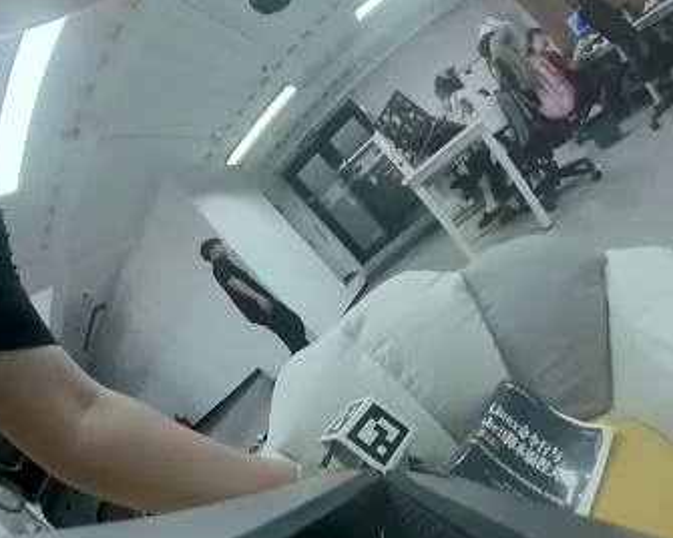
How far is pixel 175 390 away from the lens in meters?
4.592

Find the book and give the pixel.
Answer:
[537, 448]

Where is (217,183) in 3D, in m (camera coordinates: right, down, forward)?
(-1.618, -1.185, 4.138)

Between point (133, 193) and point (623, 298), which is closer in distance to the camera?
point (623, 298)

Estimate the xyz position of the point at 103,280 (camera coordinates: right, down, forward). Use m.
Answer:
(-3.449, 0.036, 4.059)

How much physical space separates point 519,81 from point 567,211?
0.845 metres

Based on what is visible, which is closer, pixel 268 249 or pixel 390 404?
pixel 390 404

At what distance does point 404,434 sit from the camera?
28.5cm

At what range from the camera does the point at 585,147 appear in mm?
2408

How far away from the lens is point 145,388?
483.9 cm

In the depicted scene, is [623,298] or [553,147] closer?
[623,298]

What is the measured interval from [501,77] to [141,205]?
3972 mm

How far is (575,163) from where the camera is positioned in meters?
1.829

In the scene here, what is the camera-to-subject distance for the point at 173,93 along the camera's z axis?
2.658m

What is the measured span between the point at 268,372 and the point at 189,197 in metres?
2.377

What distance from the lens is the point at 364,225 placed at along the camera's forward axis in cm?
539.6

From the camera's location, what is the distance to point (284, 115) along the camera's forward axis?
14.290 feet

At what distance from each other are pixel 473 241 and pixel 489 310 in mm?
2264
